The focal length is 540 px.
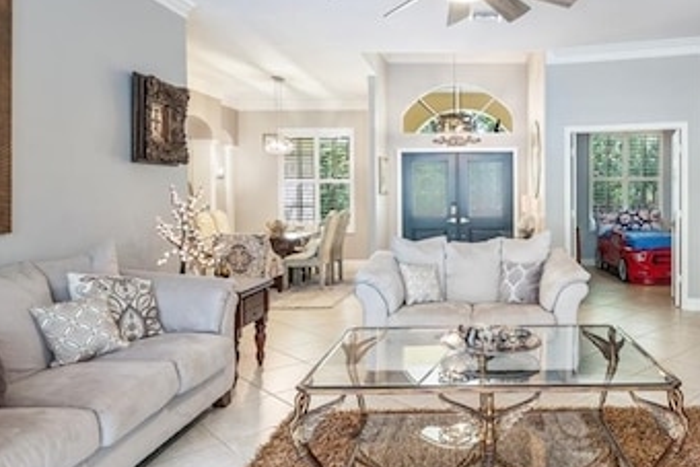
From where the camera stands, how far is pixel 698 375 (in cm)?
345

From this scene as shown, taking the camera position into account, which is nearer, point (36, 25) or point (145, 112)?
point (36, 25)

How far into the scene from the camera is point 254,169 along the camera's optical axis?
997 cm

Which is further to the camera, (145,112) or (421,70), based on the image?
(421,70)

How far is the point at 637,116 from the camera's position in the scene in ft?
17.6

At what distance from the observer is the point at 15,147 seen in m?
3.36

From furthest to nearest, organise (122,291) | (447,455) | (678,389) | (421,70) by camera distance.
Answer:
(421,70) → (122,291) → (447,455) → (678,389)

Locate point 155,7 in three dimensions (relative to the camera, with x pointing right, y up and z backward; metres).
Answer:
(-1.40, 1.73, -4.49)

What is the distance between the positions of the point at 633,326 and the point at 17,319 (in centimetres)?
465

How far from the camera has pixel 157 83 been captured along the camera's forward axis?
14.4ft

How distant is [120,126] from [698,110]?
5.32 m

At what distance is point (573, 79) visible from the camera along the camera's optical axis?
5.68 metres

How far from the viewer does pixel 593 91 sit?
5.59 m

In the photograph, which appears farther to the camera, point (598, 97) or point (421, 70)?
point (421, 70)

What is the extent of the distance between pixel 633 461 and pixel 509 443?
0.59 m

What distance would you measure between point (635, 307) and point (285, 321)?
3.78 m

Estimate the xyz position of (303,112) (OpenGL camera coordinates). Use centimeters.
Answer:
(-69, 212, -975)

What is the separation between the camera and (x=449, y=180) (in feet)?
25.4

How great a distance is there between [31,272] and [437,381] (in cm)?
218

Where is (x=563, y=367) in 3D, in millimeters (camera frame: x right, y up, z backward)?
(955, -598, -2304)

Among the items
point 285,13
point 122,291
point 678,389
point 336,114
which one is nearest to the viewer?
point 678,389

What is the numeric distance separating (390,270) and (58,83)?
2.33m

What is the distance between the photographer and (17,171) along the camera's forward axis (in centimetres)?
339
